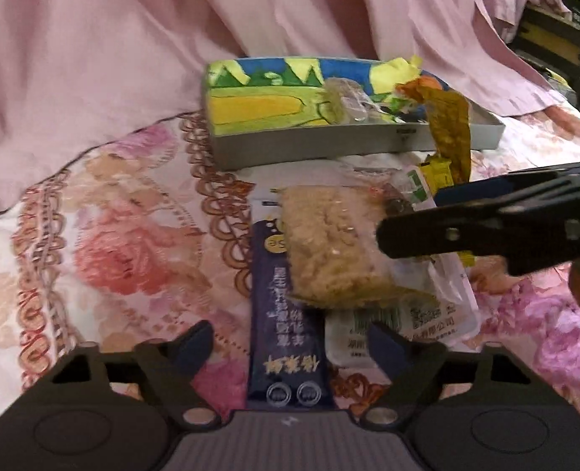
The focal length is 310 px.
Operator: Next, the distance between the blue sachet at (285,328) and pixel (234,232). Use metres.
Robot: 0.087 m
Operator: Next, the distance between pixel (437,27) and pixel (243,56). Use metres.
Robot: 0.379 m
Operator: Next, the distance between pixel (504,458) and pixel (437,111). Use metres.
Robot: 0.265 m
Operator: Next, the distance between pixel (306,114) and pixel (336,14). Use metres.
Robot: 0.275 m
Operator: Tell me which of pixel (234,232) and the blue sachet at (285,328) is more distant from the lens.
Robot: pixel (234,232)
